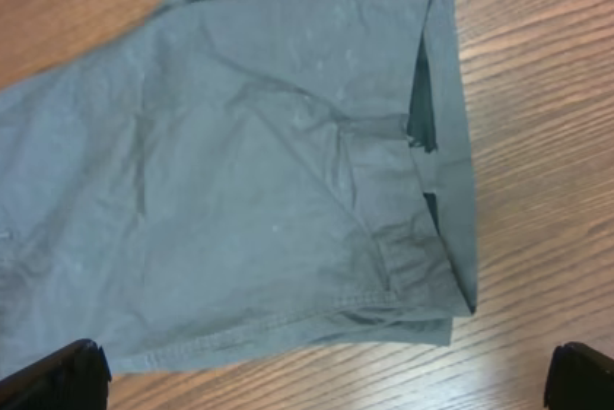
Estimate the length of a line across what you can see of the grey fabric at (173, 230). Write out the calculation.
Physical size ≈ 28.4 cm
Edges: (152, 13), (187, 367)
Size in pixels = √((187 − 152)² + (367 − 13)²) = 356 px
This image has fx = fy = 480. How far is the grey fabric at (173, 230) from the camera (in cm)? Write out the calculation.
Depth = focal length × physical size ÷ size in pixels = 480 × 28.4 ÷ 356 = 38.3 cm
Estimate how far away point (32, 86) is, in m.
0.42
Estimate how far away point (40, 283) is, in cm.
40.3
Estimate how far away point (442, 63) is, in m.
0.36
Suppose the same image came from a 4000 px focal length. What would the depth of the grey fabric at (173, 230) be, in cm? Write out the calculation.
Depth = focal length × physical size ÷ size in pixels = 4000 × 28.4 ÷ 356 = 319.1 cm
